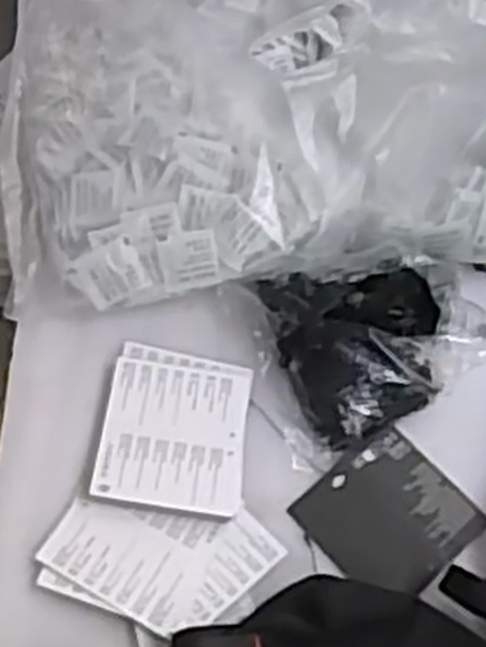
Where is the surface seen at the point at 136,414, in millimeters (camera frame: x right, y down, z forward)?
(-70, 58, 653)

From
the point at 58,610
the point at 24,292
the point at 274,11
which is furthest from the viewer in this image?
the point at 274,11

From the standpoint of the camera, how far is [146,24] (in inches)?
29.51

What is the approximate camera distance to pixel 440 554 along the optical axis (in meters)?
0.637

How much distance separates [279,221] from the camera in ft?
2.263

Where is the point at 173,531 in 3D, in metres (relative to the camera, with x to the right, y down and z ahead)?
(-0.043, 0.125, 0.618)

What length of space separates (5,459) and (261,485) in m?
0.163

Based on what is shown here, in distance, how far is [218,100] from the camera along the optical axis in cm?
72.3

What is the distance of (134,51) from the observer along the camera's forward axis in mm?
733

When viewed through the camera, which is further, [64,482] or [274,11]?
[274,11]

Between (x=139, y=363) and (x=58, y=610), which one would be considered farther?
(x=139, y=363)

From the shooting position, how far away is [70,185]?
27.55 inches

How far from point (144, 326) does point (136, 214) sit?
0.079 meters

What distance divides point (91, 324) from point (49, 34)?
0.819 ft

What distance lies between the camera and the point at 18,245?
0.691 meters

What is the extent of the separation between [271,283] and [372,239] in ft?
0.278

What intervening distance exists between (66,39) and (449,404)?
0.402 meters

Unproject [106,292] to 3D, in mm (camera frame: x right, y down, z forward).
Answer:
(-94, -22, 679)

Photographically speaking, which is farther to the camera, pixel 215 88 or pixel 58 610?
pixel 215 88

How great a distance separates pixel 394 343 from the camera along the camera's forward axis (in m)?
0.670

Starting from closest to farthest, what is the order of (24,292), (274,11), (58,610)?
(58,610) → (24,292) → (274,11)

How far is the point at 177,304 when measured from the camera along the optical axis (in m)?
0.701

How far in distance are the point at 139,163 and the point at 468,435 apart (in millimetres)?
295
